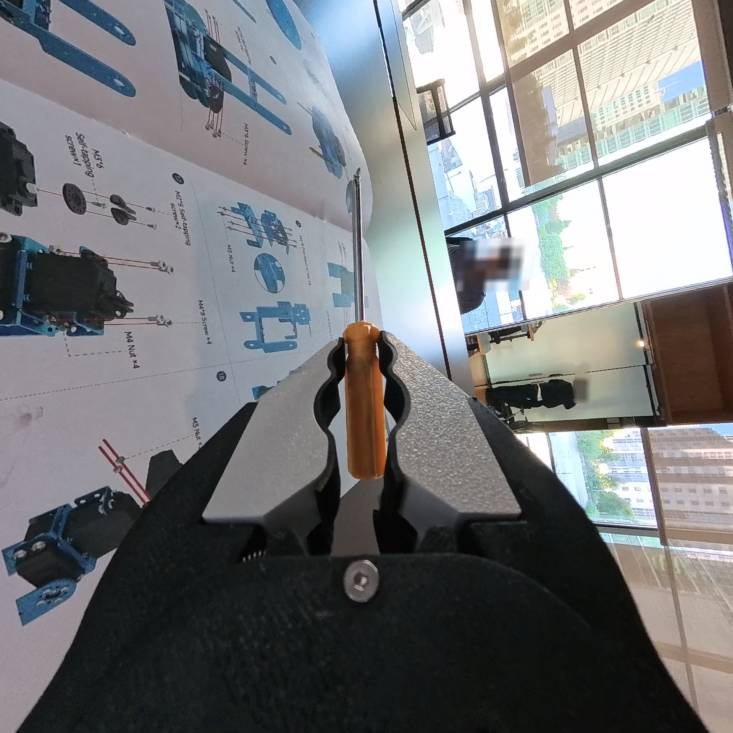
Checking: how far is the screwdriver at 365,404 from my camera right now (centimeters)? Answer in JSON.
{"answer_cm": 13.0}
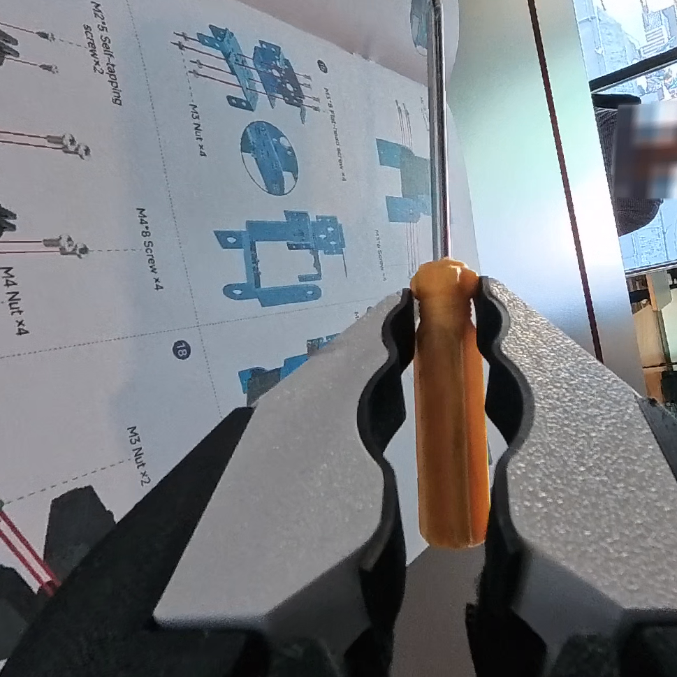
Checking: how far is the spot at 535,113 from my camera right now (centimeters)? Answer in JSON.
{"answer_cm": 42.8}
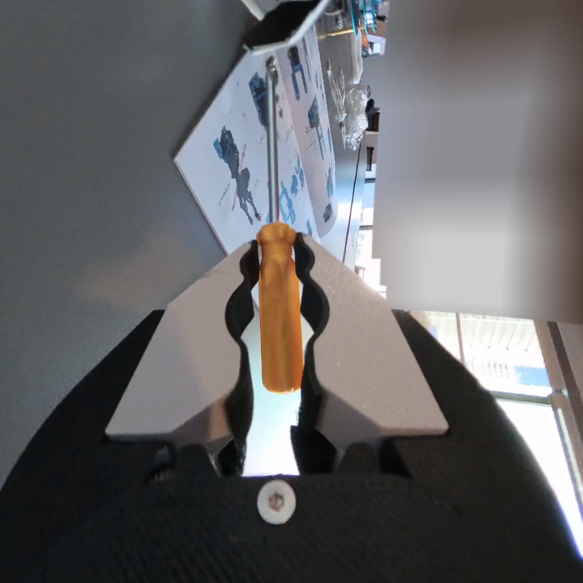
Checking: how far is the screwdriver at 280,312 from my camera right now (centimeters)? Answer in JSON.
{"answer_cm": 13.4}
